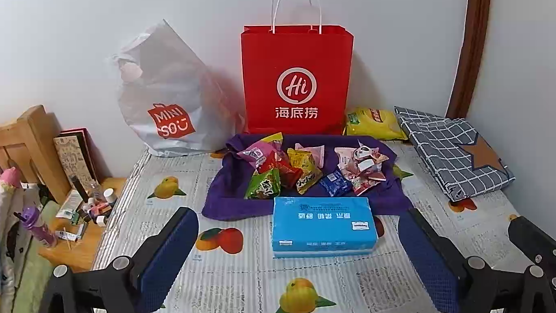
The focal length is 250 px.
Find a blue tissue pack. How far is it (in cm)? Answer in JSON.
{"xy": [310, 226], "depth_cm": 34.2}
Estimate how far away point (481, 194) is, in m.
0.457
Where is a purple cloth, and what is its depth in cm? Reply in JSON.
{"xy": [225, 201], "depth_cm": 40.0}
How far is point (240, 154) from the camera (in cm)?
48.4
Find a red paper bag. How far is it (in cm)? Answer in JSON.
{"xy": [297, 69], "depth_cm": 50.0}
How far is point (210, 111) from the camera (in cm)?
50.3
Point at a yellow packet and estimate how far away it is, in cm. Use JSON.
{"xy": [378, 124], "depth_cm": 62.5}
